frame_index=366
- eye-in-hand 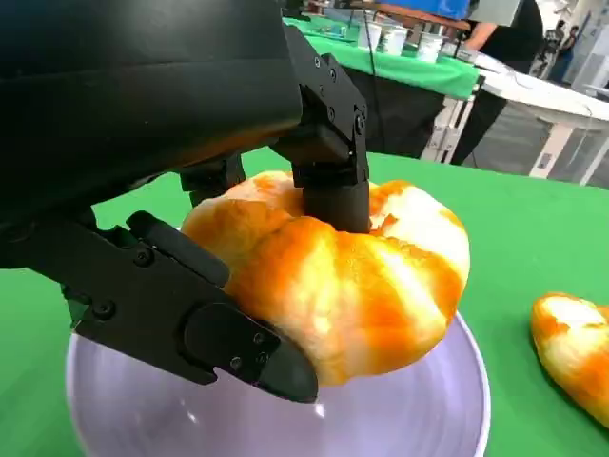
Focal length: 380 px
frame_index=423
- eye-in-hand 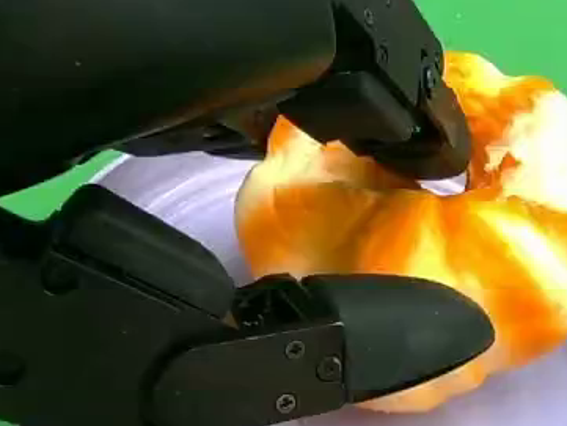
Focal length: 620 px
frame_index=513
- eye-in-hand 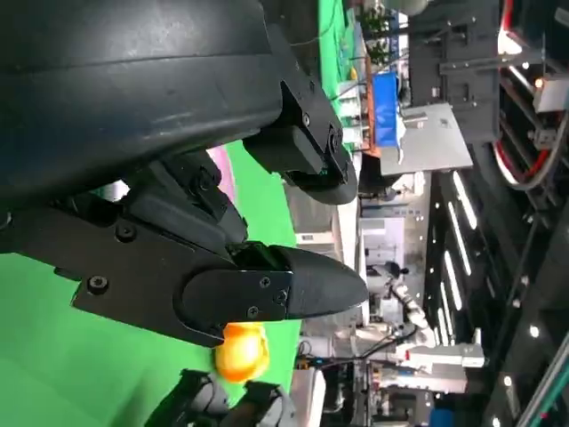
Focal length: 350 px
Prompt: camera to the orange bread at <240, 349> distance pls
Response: approximately 15.3 in

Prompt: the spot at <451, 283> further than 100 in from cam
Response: yes

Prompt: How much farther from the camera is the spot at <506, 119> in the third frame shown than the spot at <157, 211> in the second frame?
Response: 188.6 in

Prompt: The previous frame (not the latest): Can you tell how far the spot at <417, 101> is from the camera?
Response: approximately 4.9 in

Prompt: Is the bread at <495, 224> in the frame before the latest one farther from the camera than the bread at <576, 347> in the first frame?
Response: no

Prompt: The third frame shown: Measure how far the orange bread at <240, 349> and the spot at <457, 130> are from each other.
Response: approximately 59.3 in

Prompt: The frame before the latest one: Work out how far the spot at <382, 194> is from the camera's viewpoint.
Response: approximately 5.7 in

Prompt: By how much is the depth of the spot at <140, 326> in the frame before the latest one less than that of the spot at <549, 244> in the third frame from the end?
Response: 11.4 in

